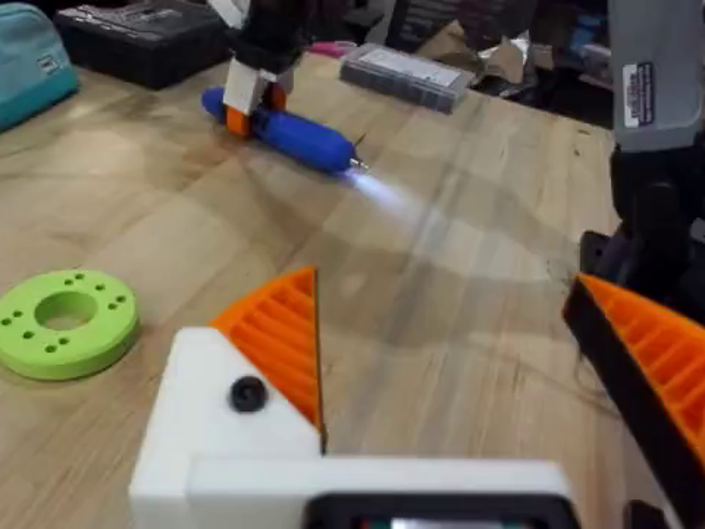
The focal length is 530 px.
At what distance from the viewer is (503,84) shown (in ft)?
5.550

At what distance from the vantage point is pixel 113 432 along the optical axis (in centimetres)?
29.8

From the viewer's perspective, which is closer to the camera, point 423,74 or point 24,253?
point 24,253

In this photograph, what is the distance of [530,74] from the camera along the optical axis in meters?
1.796

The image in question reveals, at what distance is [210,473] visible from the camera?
0.106 m

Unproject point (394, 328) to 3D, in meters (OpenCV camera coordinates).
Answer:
(0.032, 0.050, 0.419)

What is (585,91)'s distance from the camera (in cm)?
198.1

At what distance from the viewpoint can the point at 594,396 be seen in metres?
0.405

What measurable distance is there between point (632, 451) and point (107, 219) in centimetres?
44.1

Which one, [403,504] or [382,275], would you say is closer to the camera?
[403,504]

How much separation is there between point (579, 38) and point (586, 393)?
6.420 ft

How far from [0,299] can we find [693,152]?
0.509 meters

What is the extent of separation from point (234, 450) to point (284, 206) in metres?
0.423

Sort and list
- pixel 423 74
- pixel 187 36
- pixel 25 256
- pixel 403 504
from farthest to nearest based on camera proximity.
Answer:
1. pixel 423 74
2. pixel 187 36
3. pixel 25 256
4. pixel 403 504

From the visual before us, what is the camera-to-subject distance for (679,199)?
0.415m

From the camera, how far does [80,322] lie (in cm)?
35.3

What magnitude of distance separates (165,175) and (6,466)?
1.070ft

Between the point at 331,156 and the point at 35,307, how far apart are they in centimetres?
34.1

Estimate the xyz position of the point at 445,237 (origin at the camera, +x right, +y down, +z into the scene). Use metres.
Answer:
(0.093, -0.027, 0.543)

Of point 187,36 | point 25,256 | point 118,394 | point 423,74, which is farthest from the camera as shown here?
point 423,74

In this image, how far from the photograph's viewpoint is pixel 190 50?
2.380ft

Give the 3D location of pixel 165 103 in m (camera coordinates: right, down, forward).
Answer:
(-0.237, -0.204, 0.666)

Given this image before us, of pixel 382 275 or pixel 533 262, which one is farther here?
pixel 533 262
